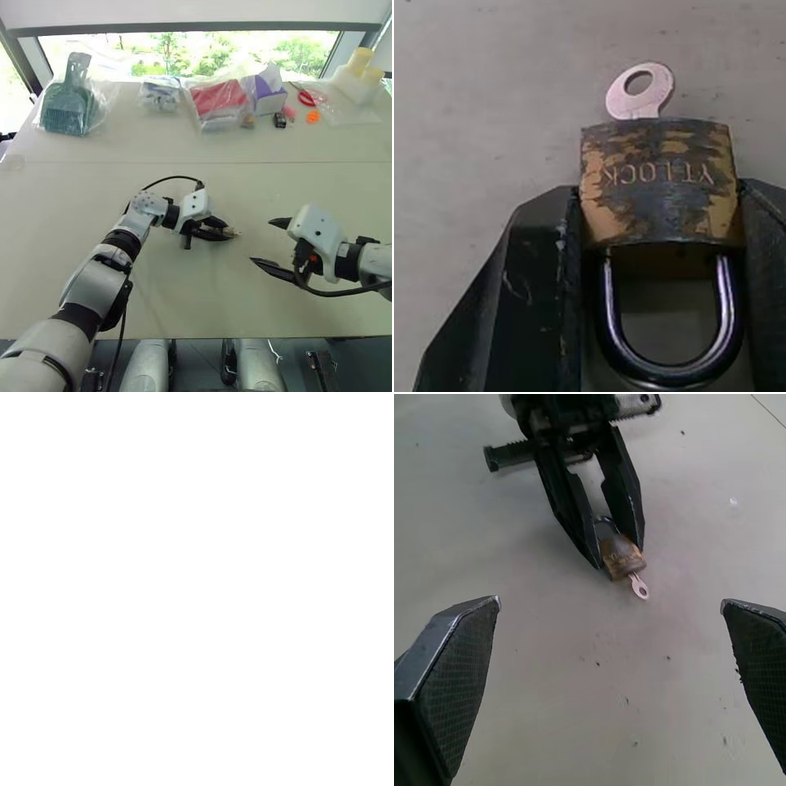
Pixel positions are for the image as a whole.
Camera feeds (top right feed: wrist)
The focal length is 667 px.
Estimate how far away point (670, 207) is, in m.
0.088
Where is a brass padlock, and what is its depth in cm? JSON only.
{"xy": [658, 182], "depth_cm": 9.1}
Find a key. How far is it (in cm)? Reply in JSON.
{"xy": [638, 93], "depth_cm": 11.6}
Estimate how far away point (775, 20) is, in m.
0.132
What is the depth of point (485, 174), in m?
0.109
